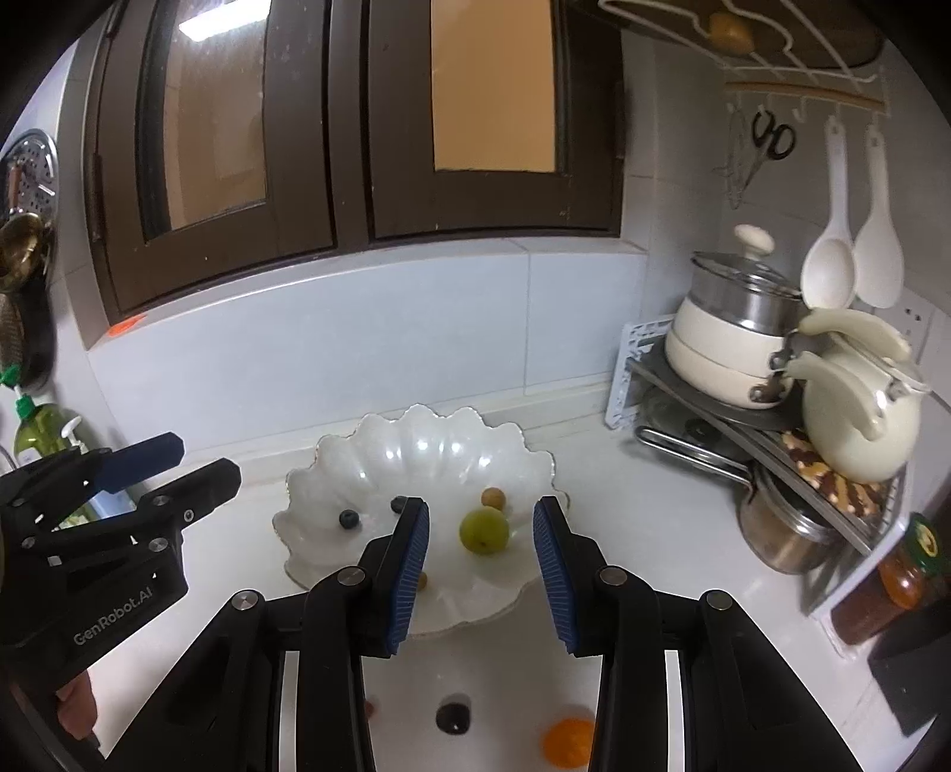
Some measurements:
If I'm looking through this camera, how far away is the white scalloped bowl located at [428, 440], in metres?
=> 0.442 m
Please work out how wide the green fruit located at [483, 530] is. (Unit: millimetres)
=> 50 mm
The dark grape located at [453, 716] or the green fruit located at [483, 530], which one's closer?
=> the dark grape
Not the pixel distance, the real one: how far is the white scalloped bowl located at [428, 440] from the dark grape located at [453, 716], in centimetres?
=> 31.1 cm
